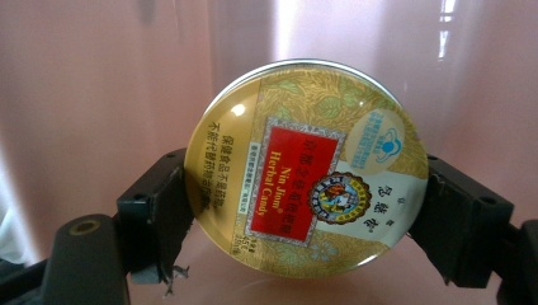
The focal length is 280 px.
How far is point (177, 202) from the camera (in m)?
0.080
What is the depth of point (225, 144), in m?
0.077
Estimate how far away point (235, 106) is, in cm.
7.3
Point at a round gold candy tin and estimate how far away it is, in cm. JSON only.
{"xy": [307, 163], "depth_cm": 7.6}
